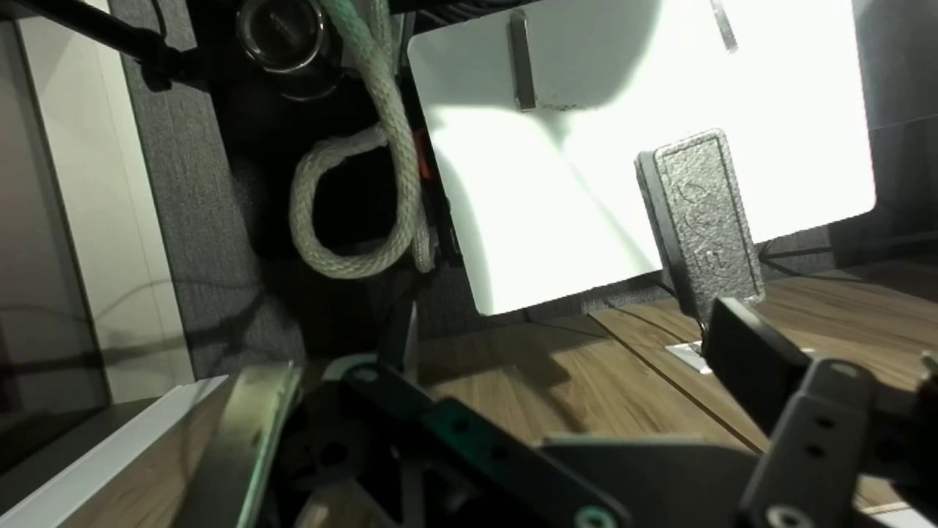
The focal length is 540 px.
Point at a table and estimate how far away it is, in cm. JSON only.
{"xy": [497, 220], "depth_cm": 37.6}
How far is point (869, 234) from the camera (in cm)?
130.8
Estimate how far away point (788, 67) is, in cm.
36.9
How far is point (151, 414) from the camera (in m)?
1.175
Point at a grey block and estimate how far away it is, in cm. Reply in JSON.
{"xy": [709, 212], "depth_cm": 36.2}
